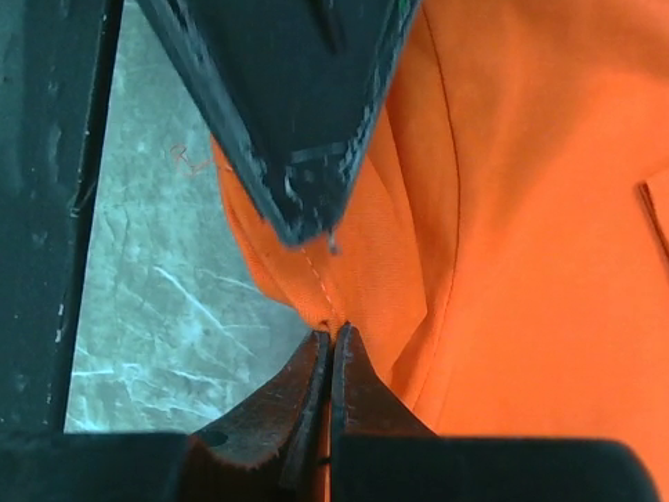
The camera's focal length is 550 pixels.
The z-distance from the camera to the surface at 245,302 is 22.1 cm.
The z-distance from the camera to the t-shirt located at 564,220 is 20.4 cm.
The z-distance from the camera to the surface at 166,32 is 7.8 cm.
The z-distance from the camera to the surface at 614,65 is 20.1 cm.
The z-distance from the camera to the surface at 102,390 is 22.6 cm.
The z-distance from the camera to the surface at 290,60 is 8.9 cm.
